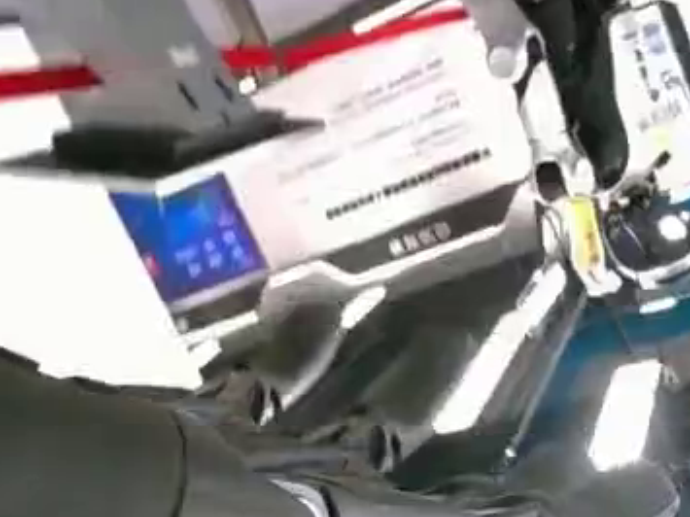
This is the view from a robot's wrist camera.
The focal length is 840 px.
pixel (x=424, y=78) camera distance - 584 cm
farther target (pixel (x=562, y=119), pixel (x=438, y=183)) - pixel (x=438, y=183)
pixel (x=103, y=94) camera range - 141 cm
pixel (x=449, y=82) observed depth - 582 cm
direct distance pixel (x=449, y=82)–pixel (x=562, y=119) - 422 cm
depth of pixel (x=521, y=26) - 167 cm
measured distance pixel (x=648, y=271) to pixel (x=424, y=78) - 408 cm
